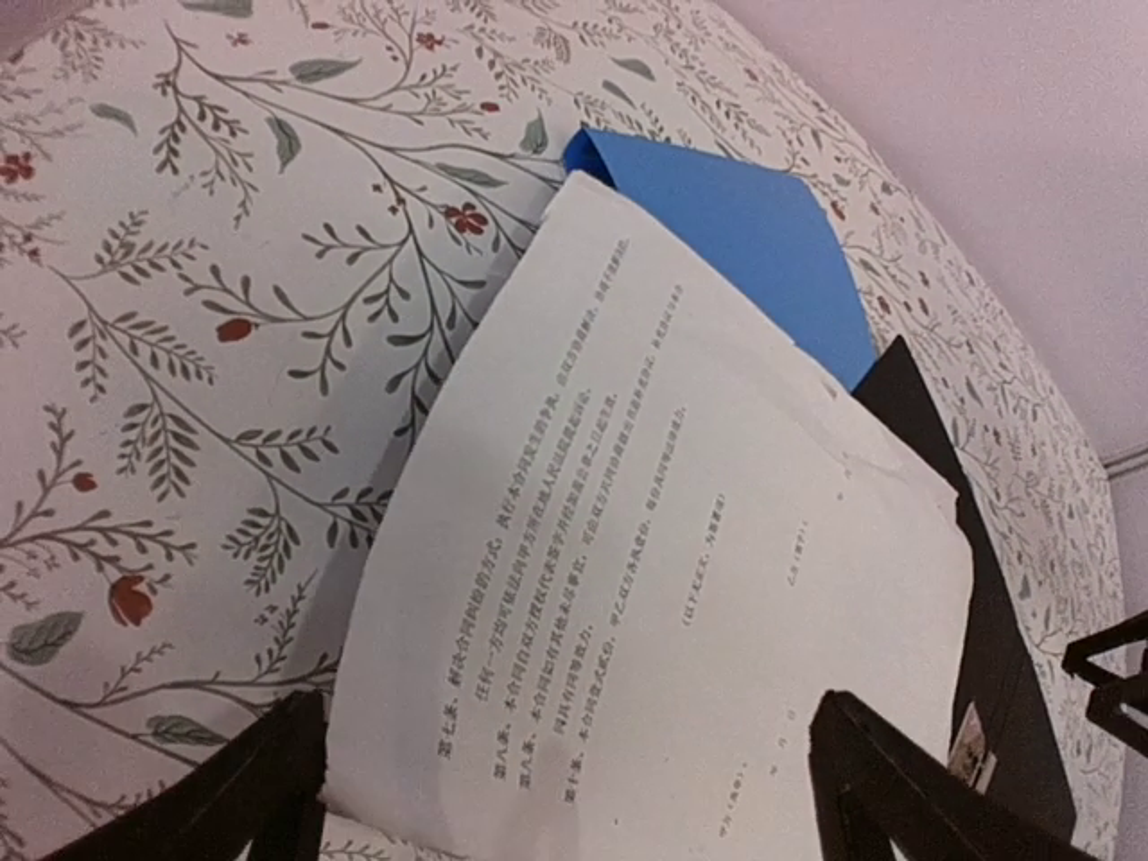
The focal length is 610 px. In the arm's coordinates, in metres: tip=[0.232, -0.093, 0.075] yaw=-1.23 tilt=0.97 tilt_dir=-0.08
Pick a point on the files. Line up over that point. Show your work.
Files: at (684, 573)
Spot straight below the gripper: (453, 708)
Gap right in the picture ≈ 0.075 m
Gap up in the picture ≈ 0.040 m
Picture right, in the arm's axes = (cos(yaw), sin(yaw)) = (cos(-1.23), sin(-1.23)) = (0.334, -0.942)
Picture up, in the arm's axes = (-sin(yaw), cos(yaw)) = (0.942, 0.334)
Move = gap right * picture right + gap up * picture up = 0.075 * (0.334, -0.942) + 0.040 * (0.942, 0.334) = (0.063, -0.057) m
Goal = tip + move = (0.232, -0.093) + (0.063, -0.057) = (0.295, -0.150) m
Length of the move = sqrt(0.063^2 + (-0.057)^2) = 0.085 m
Lined up already (within 0.02 m)? 0.085 >= 0.02, so no
